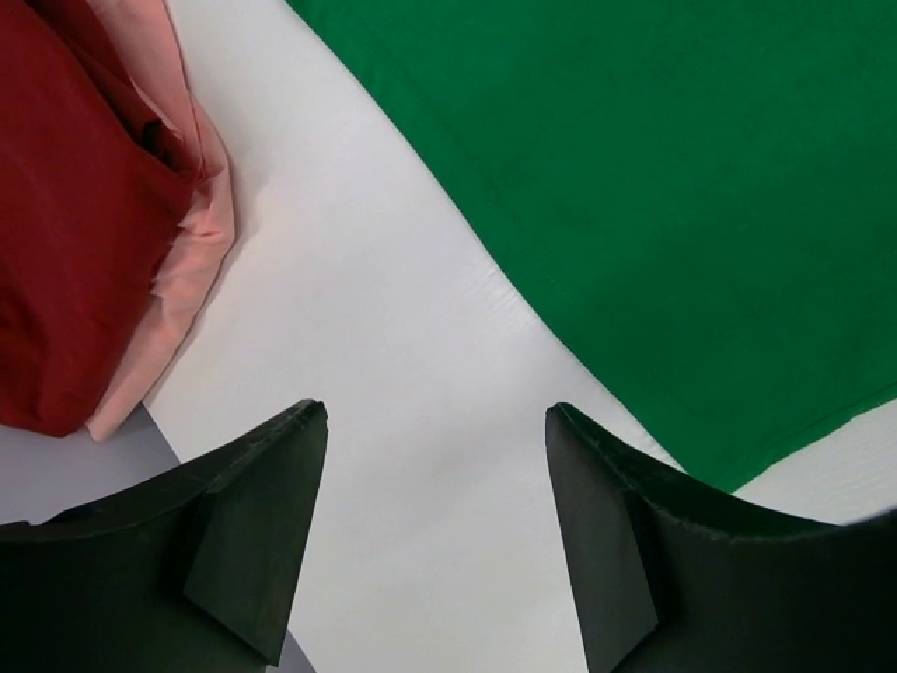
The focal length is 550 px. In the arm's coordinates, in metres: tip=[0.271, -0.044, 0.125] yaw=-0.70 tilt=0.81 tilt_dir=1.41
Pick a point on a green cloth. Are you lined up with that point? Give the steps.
Green cloth: pixel (674, 168)
Spot straight below the gripper: (557, 332)
Offset right in the picture: about 0.044 m
Offset up in the picture: about 0.069 m
Picture right, in the arm's axes = (cos(yaw), sin(yaw)) = (cos(-0.70), sin(-0.70)) = (0.765, -0.644)
Picture up, in the arm's axes = (-sin(yaw), cos(yaw)) = (0.644, 0.765)
Move = offset right * picture right + offset up * picture up = 0.044 * (0.765, -0.644) + 0.069 * (0.644, 0.765) = (0.078, 0.024) m
Goal = tip + move = (0.271, -0.044) + (0.078, 0.024) = (0.349, -0.020) m
Length of the move = sqrt(0.078^2 + 0.024^2) = 0.082 m
Lined up (within 0.02 m)? 0.082 >= 0.02, so no
